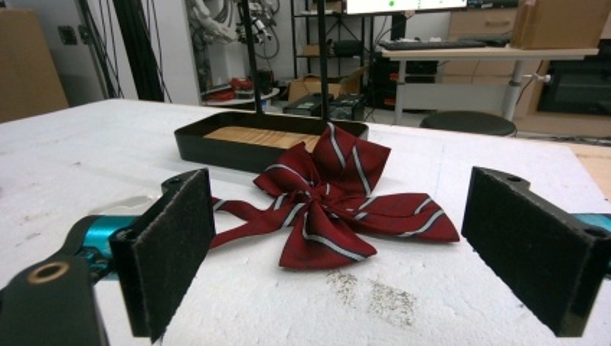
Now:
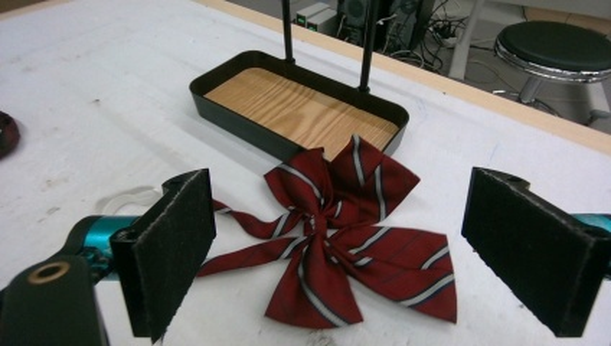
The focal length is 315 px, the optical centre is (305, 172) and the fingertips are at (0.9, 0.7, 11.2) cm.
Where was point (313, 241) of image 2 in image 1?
[312, 206]
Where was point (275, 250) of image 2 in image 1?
[278, 218]
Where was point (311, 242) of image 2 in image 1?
[311, 207]
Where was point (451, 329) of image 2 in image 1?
[458, 248]
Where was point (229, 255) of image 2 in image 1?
[234, 229]
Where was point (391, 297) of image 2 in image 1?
[395, 233]
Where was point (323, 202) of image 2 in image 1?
[313, 183]
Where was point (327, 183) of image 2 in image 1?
[313, 170]
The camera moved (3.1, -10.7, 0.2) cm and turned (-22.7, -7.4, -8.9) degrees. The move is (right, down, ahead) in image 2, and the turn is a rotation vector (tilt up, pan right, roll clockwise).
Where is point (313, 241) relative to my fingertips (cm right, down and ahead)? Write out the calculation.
Same point in image 1: (312, 206)
Lens distortion: small
With the camera's turn undone = (312, 206) rotated by (22.7, 7.4, 8.9) degrees = (359, 83)
Shift in y = 83 - 241 = -158 px
Pixels from centre = 83 - 172 = -89 px
Depth = (focal length · move down - pixels from centre · move ahead) / shift = (315 · (-10.7) - (-89) · 0.2) / (-158) = (-3370.5 - (-17.8)) / (-158) = -3352.7 / (-158) = 21.2 cm
Right of the camera = (x - centre x) · depth / focal length = (313 - 305) · 21.2 / 315 = 0.5 cm
Down from the camera = (y - centre y) · depth / focal length = (241 - 172) · 21.2 / 315 = 4.6 cm
Offset = (right, down, depth) - fingertips = (0.5, 4.6, 21.2) - (0.9, 0.7, 11.2) = (-0.4, 3.9, 10.0) cm
Between the fingers? no
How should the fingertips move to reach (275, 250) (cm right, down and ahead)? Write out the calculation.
Same point in image 1: (278, 218)
Lens distortion: small
With the camera's turn undone = (278, 218) rotated by (22.7, 7.4, 8.9) degrees = (322, 90)
Shift in y = 90 - 250 = -160 px
Pixels from centre = 90 - 172 = -82 px
Depth = (focal length · move down - pixels from centre · move ahead) / shift = (315 · (-10.7) - (-82) · 0.2) / (-160) = (-3370.5 - (-16.4)) / (-160) = -3354.1 / (-160) = 21.0 cm
Right of the camera = (x - centre x) · depth / focal length = (275 - 305) · 21.0 / 315 = -2.0 cm
Down from the camera = (y - centre y) · depth / focal length = (250 - 172) · 21.0 / 315 = 5.2 cm
Offset = (right, down, depth) - fingertips = (-2.0, 5.2, 21.0) - (0.9, 0.7, 11.2) = (-2.9, 4.5, 9.8) cm
Between the fingers? no
